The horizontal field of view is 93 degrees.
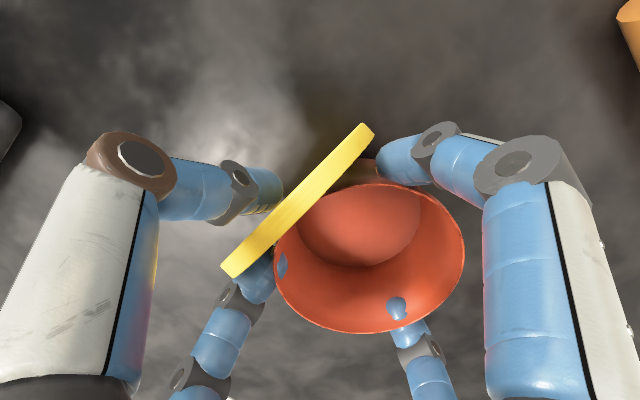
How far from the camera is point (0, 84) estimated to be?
0.192 m

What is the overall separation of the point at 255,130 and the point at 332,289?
11.6 centimetres

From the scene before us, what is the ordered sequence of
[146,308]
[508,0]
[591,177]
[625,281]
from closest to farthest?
[146,308]
[508,0]
[591,177]
[625,281]

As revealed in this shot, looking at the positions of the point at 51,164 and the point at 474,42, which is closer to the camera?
the point at 474,42

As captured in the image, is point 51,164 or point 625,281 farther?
point 625,281

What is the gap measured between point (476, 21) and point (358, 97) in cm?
7.5

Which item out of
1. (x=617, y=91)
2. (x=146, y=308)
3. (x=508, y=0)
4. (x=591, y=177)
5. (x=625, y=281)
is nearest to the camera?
(x=146, y=308)

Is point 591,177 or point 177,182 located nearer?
point 177,182

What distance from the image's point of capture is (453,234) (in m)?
0.158

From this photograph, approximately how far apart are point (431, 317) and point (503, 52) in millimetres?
218

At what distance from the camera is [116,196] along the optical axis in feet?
0.231

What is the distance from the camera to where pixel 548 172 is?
0.234 feet

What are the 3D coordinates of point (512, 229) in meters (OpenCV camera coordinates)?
(0.042, 0.006, 0.067)

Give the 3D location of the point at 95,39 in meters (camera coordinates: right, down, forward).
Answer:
(-0.131, -0.093, 0.179)

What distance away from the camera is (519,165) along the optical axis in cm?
7.8

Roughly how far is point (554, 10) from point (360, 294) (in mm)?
197

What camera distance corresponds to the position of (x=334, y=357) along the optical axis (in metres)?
0.310

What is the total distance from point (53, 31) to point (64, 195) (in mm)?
174

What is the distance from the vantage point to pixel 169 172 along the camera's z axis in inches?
3.53

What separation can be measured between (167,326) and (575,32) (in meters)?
0.380

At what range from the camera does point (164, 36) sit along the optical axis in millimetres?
178

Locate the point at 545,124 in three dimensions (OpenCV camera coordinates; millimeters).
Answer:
(144, -48, 196)

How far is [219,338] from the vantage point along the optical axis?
0.146 m
